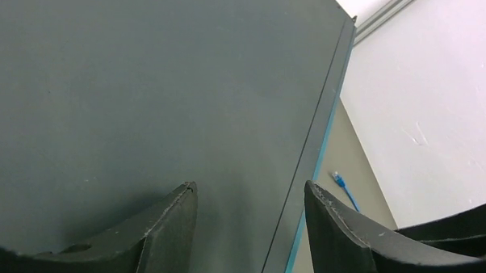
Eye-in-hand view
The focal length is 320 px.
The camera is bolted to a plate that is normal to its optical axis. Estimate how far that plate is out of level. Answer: about 43°
